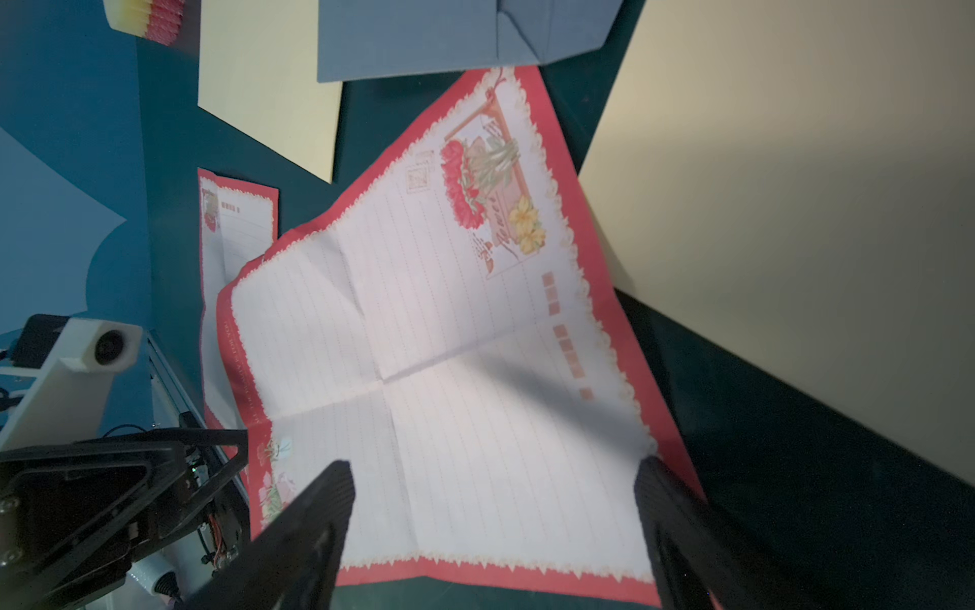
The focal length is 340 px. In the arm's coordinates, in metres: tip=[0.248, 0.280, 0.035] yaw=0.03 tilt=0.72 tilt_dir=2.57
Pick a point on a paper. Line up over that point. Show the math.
Paper: pixel (431, 350)
Spot straight below the gripper: (536, 441)
Gap right in the picture ≈ -0.048 m
Gap up in the picture ≈ 0.022 m
Picture right, in the arm's axes = (cos(yaw), sin(yaw)) = (cos(0.03), sin(0.03)) = (1.000, 0.030)
Picture up, in the arm's axes = (-sin(yaw), cos(yaw)) = (-0.030, 1.000)
Move = gap right × picture right + gap up × picture up = -0.048 × (1.000, 0.030) + 0.022 × (-0.030, 1.000) = (-0.049, 0.021) m
New position = tip + move = (0.248, 0.280) + (-0.049, 0.021) = (0.199, 0.301) m
Length of the move = √((-0.049)² + 0.021²) = 0.053 m
Lined up already (within 0.02 m)? 0.053 ≥ 0.02, so no
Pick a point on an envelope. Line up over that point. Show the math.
Envelope: pixel (377, 36)
Spot straight below the gripper: (536, 441)
Gap right in the picture ≈ -0.064 m
Gap up in the picture ≈ 0.137 m
Picture right, in the arm's axes = (cos(yaw), sin(yaw)) = (cos(0.03), sin(0.03)) = (1.000, 0.030)
Picture up, in the arm's axes = (-sin(yaw), cos(yaw)) = (-0.030, 1.000)
Move = gap right × picture right + gap up × picture up = -0.064 × (1.000, 0.030) + 0.137 × (-0.030, 1.000) = (-0.068, 0.135) m
New position = tip + move = (0.248, 0.280) + (-0.068, 0.135) = (0.180, 0.415) m
Length of the move = √((-0.068)² + 0.135²) = 0.151 m
Lined up already (within 0.02 m)? 0.151 ≥ 0.02, so no
